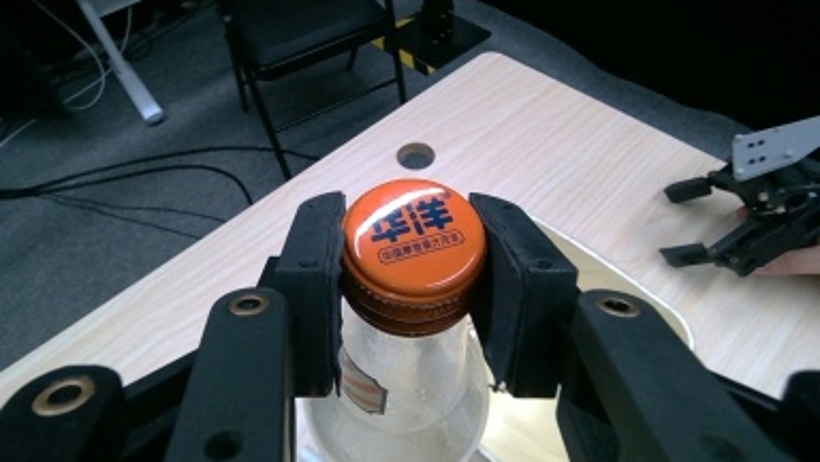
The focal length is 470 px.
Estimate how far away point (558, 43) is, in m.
1.64
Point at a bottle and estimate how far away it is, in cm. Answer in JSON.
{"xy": [402, 416], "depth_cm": 11.2}
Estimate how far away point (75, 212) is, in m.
1.46
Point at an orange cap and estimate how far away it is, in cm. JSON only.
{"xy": [415, 242], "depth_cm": 9.0}
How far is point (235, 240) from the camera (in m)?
0.55
